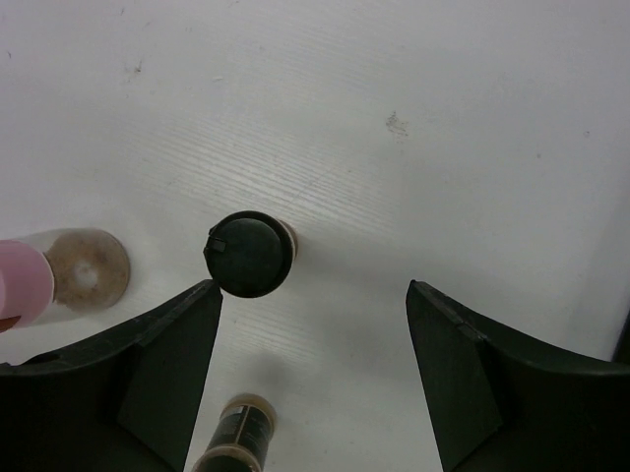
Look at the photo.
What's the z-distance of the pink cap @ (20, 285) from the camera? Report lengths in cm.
18.6
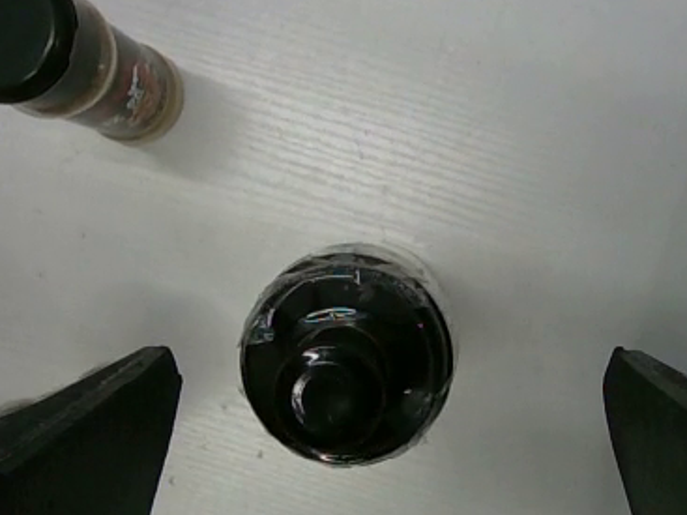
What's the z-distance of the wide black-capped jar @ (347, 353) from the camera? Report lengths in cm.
16.5
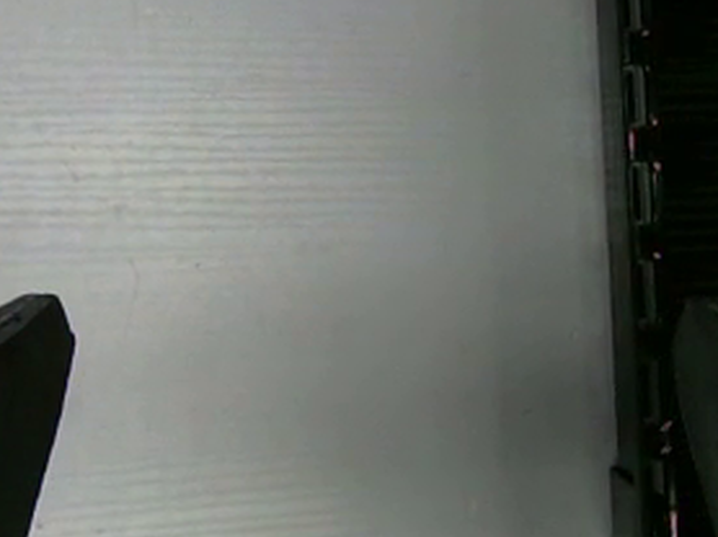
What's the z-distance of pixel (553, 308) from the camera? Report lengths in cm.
32.7
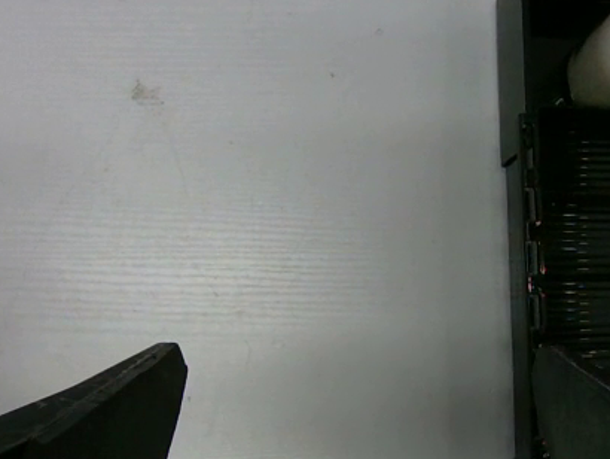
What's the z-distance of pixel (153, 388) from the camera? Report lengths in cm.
13.1
